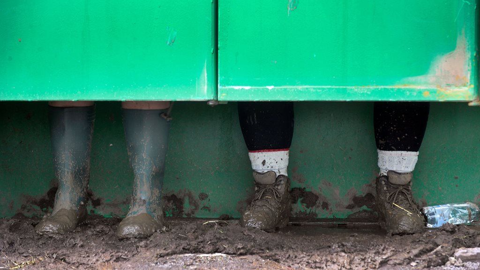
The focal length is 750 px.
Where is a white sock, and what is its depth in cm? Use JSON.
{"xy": [397, 161], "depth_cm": 212.0}
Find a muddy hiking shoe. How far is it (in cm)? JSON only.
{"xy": [398, 204], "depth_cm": 207.8}
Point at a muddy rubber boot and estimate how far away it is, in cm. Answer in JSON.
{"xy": [144, 171], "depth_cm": 202.3}
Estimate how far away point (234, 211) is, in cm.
232.6
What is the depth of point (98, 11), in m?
1.710
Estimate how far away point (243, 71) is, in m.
1.704
